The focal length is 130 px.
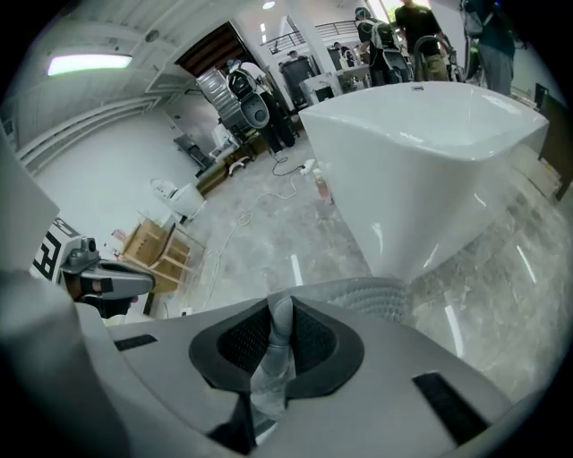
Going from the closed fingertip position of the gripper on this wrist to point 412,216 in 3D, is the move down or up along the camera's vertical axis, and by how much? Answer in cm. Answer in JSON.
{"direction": "up", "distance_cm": 7.7}

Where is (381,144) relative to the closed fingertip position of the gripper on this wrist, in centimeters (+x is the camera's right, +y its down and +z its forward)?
(15.4, -18.7, 5.5)

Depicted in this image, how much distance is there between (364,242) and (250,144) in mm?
2679

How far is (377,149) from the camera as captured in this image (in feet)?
0.59

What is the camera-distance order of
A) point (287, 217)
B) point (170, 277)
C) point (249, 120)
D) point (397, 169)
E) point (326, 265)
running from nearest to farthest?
point (397, 169), point (326, 265), point (287, 217), point (170, 277), point (249, 120)

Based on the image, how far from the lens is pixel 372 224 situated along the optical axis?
0.36 metres

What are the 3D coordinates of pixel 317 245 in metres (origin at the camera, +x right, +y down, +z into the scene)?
(0.183, 0.082, 0.767)

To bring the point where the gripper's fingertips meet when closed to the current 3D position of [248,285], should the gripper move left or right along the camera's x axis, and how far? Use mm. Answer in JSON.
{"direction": "left", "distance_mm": 233}

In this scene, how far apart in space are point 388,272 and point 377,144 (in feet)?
1.28

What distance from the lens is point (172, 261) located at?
3.502 ft

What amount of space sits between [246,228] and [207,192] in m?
2.17

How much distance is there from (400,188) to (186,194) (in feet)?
9.06

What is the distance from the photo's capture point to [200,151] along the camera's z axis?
2.93 meters

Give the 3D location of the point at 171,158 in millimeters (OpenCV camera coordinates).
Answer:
(-2525, -1612, 2270)

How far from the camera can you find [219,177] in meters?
2.51

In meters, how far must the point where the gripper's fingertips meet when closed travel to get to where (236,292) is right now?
0.87

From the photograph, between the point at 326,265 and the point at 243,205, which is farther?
the point at 243,205

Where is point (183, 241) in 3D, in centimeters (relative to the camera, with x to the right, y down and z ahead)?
(-133.3, 13.9, 154.1)

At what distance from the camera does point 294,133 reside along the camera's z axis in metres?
2.04

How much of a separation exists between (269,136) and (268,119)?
37.6 cm

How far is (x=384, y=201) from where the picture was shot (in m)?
0.24

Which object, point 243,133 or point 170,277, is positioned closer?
point 170,277

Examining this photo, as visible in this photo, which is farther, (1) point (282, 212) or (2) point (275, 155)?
(2) point (275, 155)

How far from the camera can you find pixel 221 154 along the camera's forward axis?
2.12 m

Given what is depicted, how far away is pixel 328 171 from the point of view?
0.62m

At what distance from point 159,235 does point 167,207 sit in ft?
4.49

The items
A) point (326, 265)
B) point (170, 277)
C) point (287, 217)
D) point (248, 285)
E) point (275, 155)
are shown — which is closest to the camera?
point (326, 265)
